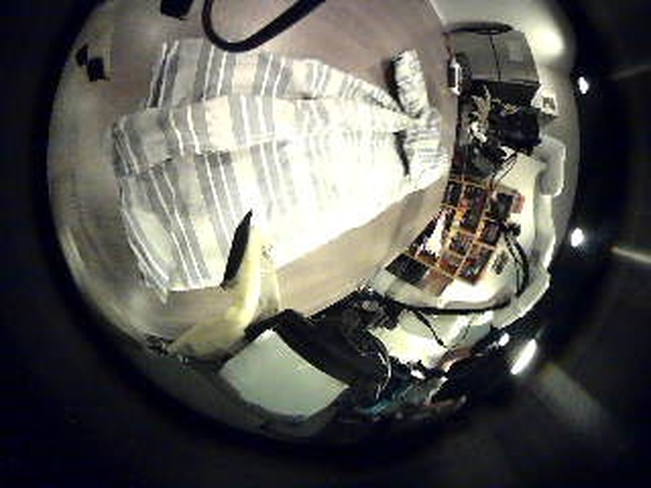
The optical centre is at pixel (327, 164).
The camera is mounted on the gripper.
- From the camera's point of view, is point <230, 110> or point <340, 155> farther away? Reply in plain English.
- It would be point <340, 155>.
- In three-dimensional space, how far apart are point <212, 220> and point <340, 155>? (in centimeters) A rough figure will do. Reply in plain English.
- Somewhere around 17 centimeters.
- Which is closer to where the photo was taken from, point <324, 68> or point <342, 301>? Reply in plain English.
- Looks like point <324, 68>.
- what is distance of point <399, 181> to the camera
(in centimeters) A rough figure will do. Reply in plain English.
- It's roughly 32 centimeters from the lens.
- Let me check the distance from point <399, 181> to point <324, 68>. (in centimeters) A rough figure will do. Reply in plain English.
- Roughly 27 centimeters in a straight line.
